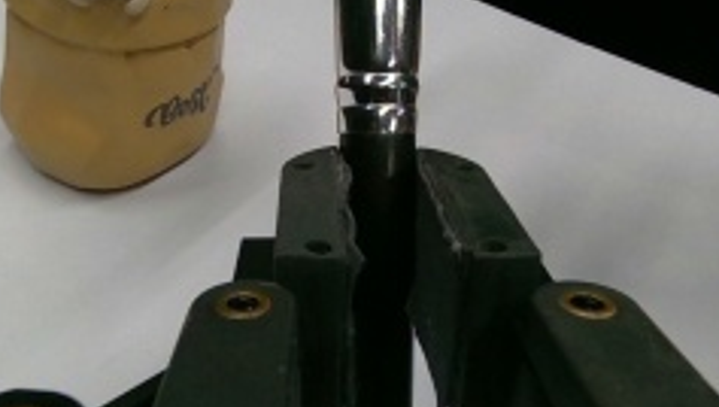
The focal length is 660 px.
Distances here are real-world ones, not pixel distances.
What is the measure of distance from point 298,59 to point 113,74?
0.490 feet

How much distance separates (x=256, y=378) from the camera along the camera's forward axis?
6.1 centimetres

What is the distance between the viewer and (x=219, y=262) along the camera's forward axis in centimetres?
23.0

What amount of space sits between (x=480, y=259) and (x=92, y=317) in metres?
0.160

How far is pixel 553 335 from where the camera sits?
0.229ft

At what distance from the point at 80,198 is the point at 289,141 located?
0.094 meters

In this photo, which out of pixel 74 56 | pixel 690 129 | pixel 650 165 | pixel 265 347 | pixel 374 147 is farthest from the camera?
pixel 690 129

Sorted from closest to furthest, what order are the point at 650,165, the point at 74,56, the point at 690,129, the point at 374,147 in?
the point at 374,147, the point at 74,56, the point at 650,165, the point at 690,129

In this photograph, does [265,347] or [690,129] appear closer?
[265,347]

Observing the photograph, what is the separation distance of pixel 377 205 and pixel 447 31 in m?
0.344

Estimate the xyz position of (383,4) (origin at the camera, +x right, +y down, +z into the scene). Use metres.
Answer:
(0.003, -0.027, 0.091)

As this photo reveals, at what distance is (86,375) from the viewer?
18.6cm

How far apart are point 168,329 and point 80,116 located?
0.079 metres

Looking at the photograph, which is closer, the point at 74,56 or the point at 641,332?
the point at 641,332

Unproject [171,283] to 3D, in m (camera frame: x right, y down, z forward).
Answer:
(-0.063, 0.027, 0.218)

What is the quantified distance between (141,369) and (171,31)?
109 millimetres

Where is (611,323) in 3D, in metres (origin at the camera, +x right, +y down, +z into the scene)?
(0.027, 0.013, 0.072)

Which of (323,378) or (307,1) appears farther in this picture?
(307,1)

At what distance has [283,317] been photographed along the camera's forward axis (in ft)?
0.229

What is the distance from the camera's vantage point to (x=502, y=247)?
3.16 inches

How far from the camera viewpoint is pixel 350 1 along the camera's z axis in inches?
3.60

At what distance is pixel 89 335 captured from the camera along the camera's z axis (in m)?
0.196

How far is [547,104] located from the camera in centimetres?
37.3
